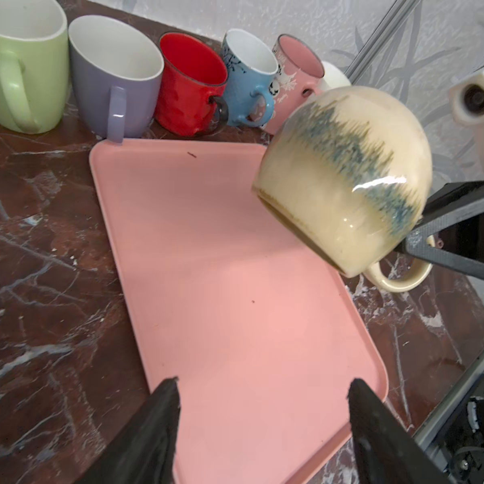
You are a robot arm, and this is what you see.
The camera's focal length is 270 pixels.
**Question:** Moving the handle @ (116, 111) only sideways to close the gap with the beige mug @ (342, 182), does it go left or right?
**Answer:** right

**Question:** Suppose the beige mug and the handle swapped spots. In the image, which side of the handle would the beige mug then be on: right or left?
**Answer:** left

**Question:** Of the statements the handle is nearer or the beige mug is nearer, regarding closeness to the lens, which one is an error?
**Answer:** the handle is nearer

